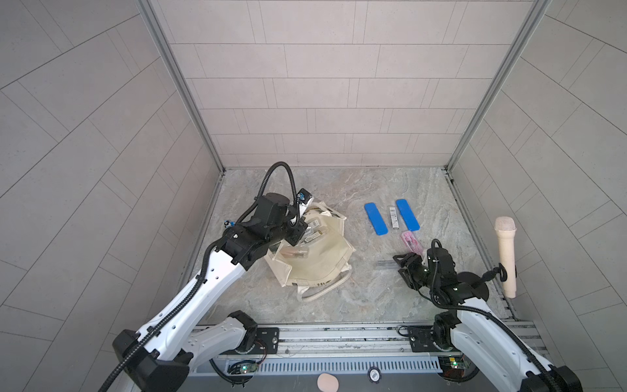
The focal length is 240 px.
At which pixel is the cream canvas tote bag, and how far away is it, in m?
(319, 264), 0.832 m
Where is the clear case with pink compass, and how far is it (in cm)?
(287, 252), 88.2 cm
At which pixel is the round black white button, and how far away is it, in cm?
(373, 373), 68.0 cm
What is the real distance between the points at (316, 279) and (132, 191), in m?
0.606
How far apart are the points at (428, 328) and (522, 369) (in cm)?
34.0
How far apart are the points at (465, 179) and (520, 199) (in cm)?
30.2
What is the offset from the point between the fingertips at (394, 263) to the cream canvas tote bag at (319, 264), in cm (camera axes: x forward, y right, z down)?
-1.9, -26.4, 0.0
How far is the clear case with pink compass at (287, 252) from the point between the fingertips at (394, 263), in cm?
38.4
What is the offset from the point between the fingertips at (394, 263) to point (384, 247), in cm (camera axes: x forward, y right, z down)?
8.8, -1.3, -3.2
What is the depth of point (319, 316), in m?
0.785
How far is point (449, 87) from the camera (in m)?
0.936
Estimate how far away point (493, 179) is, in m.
0.948
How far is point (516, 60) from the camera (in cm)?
82.5
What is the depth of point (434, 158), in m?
1.208
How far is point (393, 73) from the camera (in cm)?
89.2
